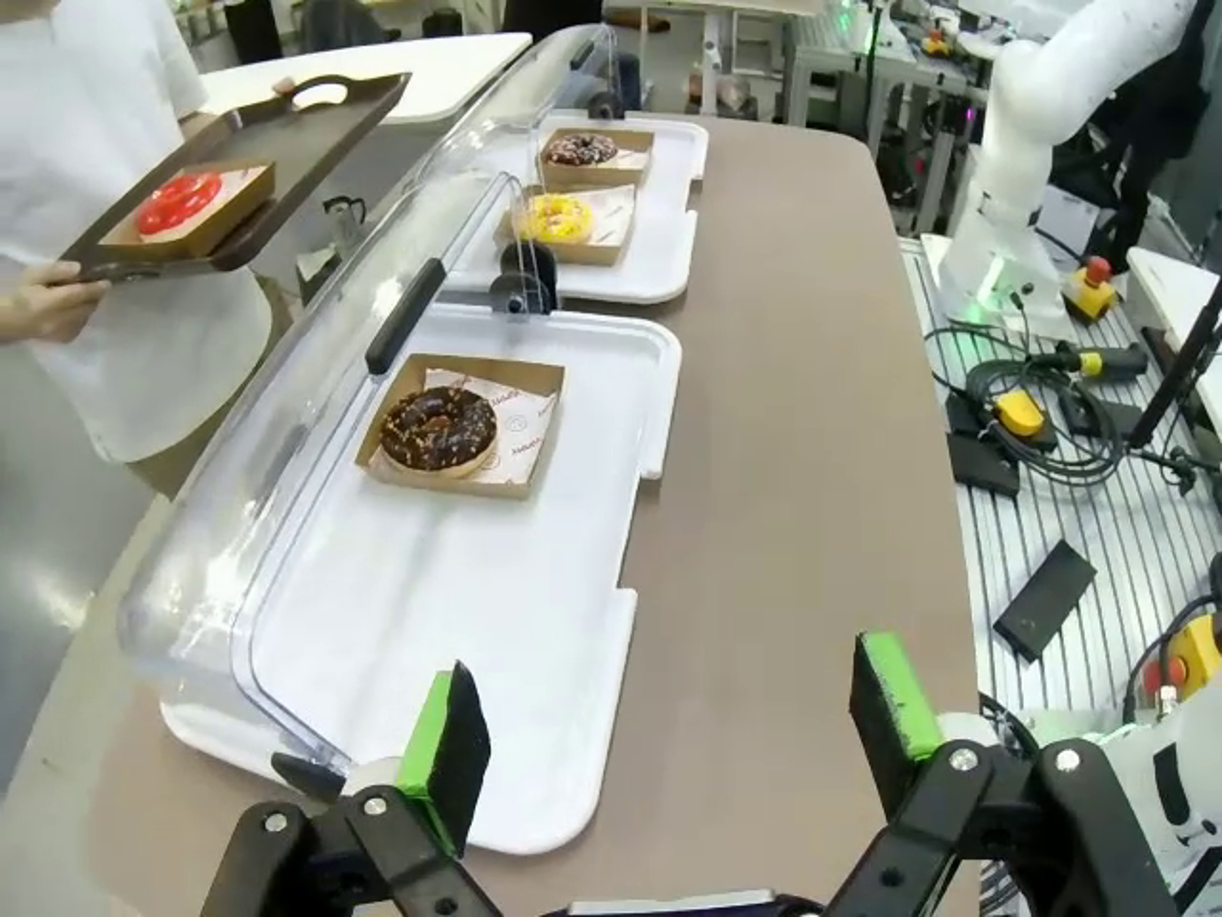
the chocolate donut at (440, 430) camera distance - 21 inches
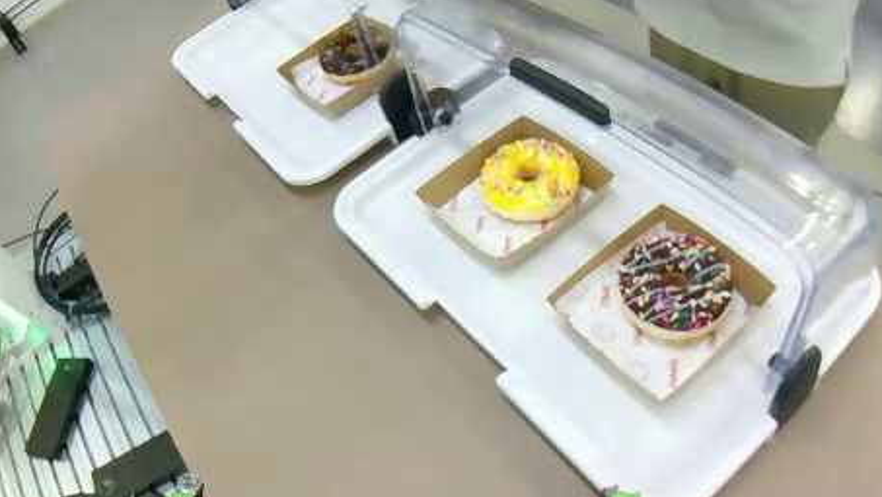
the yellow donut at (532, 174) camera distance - 25 inches
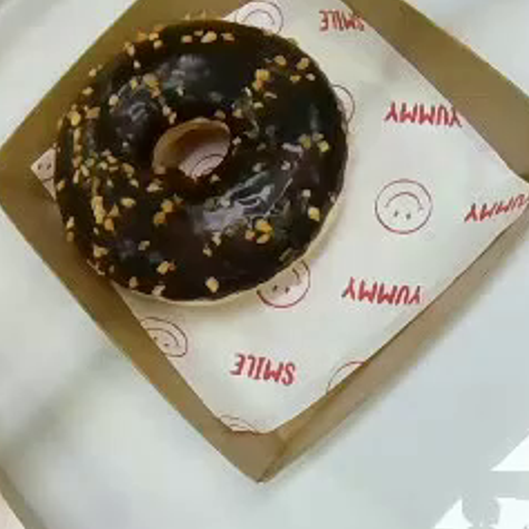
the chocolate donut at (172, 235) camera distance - 9 inches
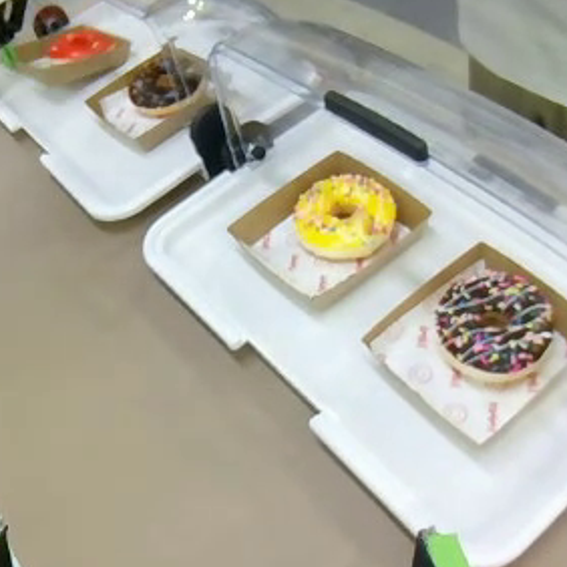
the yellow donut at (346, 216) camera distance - 25 inches
